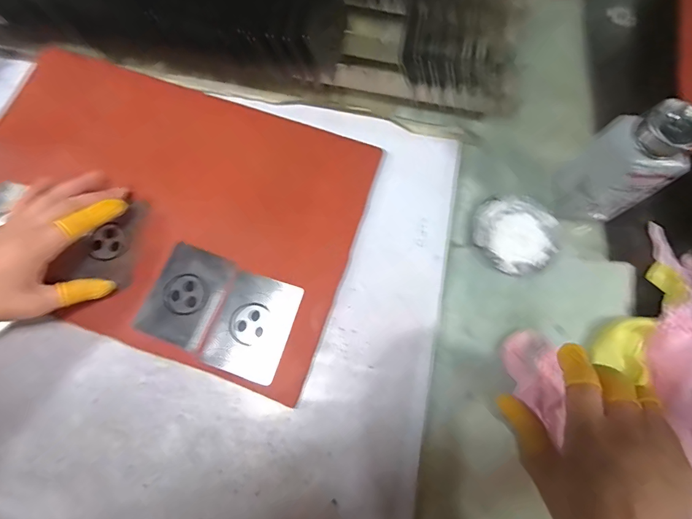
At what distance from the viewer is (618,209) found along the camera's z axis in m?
0.36

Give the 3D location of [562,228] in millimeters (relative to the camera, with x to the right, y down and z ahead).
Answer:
(220, -32, 393)

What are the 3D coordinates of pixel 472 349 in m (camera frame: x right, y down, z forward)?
(0.118, 0.084, 0.360)

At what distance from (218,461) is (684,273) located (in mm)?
456

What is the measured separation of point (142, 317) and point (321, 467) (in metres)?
0.20

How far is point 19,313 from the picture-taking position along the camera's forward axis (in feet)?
1.00

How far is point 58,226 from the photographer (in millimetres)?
311

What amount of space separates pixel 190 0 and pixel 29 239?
0.833ft

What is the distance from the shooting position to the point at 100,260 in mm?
358

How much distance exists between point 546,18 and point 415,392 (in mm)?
456

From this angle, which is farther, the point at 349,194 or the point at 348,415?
the point at 349,194

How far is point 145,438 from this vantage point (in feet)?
1.06

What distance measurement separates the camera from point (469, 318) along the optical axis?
369mm

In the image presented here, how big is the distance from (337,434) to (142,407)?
6.69 inches

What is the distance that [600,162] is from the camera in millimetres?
325

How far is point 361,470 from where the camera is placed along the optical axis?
1.059 feet

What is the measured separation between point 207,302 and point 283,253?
83 millimetres

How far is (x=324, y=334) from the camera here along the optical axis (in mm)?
351

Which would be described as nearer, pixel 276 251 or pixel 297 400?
pixel 297 400

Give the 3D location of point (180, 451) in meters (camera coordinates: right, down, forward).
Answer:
(-0.138, 0.160, 0.322)

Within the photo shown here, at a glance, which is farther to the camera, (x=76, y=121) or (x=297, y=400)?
(x=76, y=121)

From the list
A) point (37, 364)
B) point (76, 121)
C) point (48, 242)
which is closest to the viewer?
point (48, 242)

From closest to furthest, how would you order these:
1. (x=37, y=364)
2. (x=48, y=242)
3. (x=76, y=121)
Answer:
(x=48, y=242)
(x=37, y=364)
(x=76, y=121)
